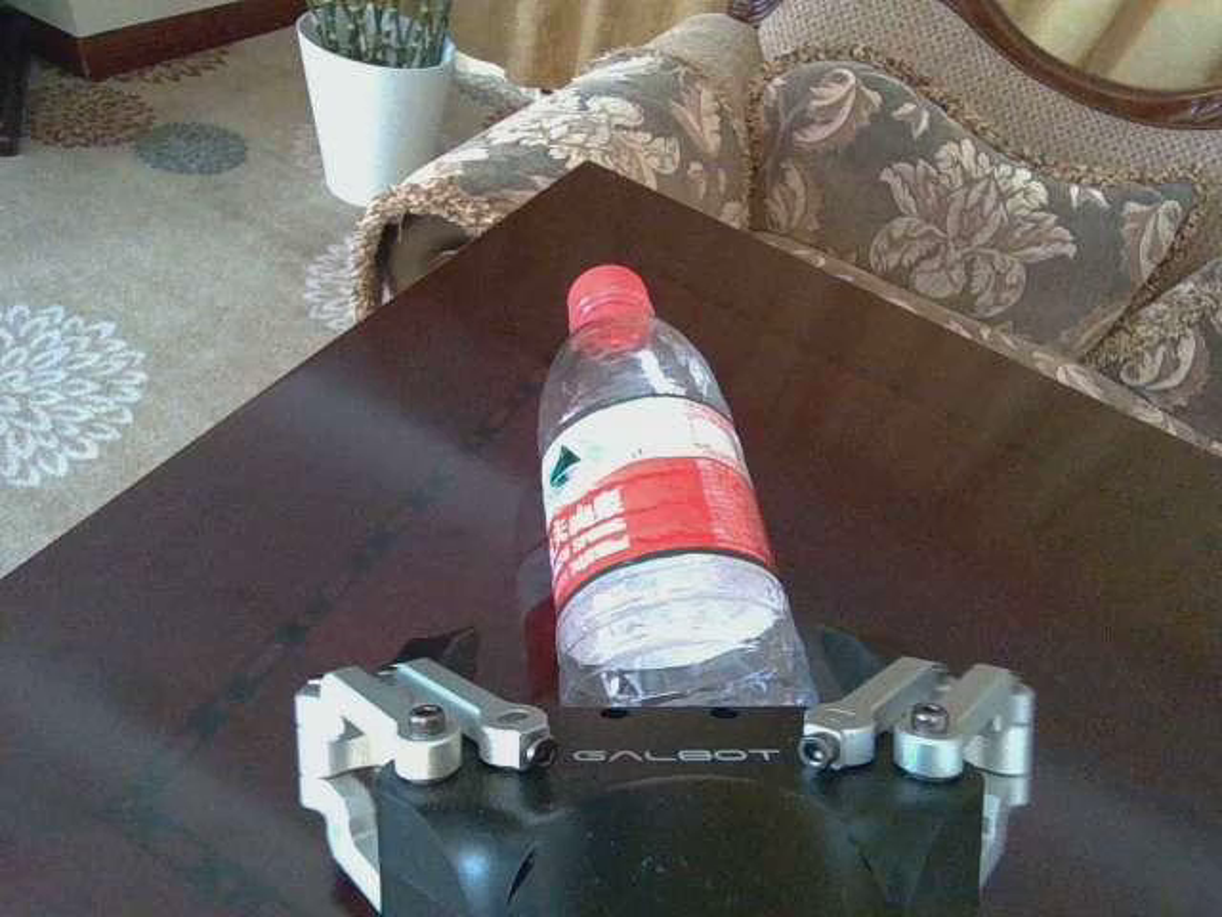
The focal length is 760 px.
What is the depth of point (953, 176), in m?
1.154
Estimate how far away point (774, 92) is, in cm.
118.4
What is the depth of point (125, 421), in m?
1.203
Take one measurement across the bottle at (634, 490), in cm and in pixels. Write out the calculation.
True size: about 6.0 cm
Endpoints: (545, 498), (749, 481)
Apparent size = sqrt((749 - 545)^2 + (498 - 481)^2) = 205 px
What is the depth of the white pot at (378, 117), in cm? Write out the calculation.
True size: about 26.6 cm
Endpoints: (312, 104), (437, 129)
Apparent size = sqrt((437 - 312)^2 + (129 - 104)^2) = 127 px
Distance = focal length * true size / apparent size = 760 * 26.6 / 127 = 159.2 cm
